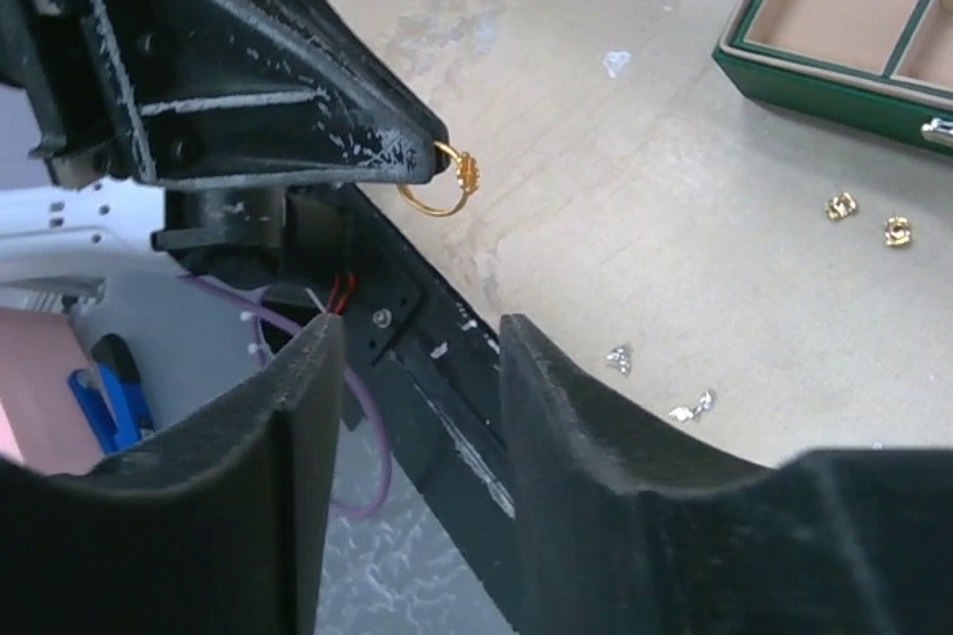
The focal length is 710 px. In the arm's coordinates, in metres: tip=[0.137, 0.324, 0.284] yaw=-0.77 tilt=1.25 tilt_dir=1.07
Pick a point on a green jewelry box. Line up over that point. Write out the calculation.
Green jewelry box: pixel (916, 26)
Spot straight below the gripper: (763, 392)
Gap right in the image ≈ 0.093 m
Gap up in the image ≈ 0.139 m
Image right, in the arm's axes = (cos(yaw), sin(yaw)) = (cos(-0.77), sin(-0.77)) = (0.718, -0.696)
Image up, in the arm's axes = (-sin(yaw), cos(yaw)) = (0.696, 0.718)
Move = gap right × image right + gap up × image up = 0.093 × (0.718, -0.696) + 0.139 × (0.696, 0.718) = (0.164, 0.035) m
Target = tip + move = (0.137, 0.324) + (0.164, 0.035) = (0.301, 0.359) m
Distance to move = √(0.164² + 0.035²) = 0.168 m
Already lined up (within 0.02 m)? 0.168 ≥ 0.02, so no
